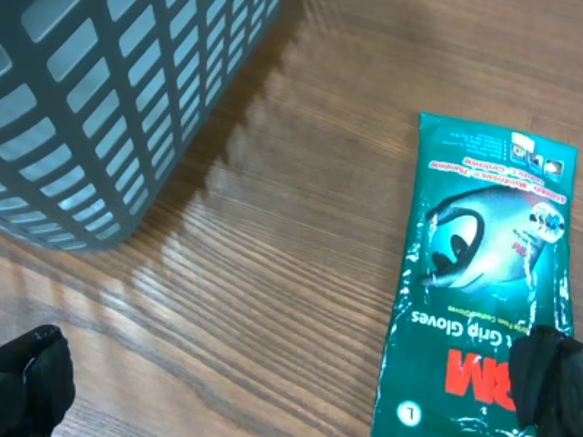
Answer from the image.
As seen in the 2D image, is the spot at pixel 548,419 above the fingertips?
no
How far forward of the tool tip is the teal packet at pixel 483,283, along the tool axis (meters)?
0.214
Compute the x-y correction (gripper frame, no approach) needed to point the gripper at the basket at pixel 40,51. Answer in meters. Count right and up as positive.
-0.090, 0.041
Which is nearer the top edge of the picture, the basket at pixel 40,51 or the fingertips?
the basket at pixel 40,51
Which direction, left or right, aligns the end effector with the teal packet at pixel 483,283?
right
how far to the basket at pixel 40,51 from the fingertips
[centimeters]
13.8
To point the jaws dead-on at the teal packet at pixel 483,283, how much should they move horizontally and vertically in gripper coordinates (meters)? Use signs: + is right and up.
0.139, -0.151
